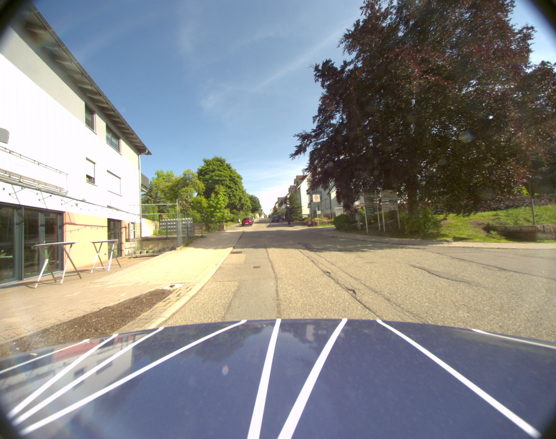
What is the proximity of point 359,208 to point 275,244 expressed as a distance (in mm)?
17924

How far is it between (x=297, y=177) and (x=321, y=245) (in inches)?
1465

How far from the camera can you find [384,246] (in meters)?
9.58

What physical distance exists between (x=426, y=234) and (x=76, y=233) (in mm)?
17669

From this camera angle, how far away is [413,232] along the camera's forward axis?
435 inches

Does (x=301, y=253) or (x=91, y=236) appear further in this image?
(x=91, y=236)

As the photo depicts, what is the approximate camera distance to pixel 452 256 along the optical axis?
708 centimetres

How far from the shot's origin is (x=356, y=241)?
443 inches

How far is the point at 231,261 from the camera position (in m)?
7.52

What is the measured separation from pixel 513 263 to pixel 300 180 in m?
41.4

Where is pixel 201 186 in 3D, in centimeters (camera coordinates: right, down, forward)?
(-992, -456, 2512)

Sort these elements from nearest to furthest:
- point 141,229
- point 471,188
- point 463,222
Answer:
point 471,188
point 463,222
point 141,229

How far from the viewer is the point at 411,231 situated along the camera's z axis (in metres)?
11.4

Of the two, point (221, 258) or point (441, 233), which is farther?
point (441, 233)

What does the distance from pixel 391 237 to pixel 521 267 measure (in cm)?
608

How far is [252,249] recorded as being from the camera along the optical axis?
10110 millimetres

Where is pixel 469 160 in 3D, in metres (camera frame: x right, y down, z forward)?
(8.01, -2.58, 8.22)

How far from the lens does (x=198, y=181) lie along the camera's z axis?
2440 centimetres

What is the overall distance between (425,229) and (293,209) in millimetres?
31380

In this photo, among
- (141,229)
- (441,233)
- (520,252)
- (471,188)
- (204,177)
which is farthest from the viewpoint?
(204,177)

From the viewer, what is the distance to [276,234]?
55.4ft

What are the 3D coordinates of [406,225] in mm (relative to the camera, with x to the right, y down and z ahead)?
(7299, 198, 11184)

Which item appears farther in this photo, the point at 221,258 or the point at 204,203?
the point at 204,203
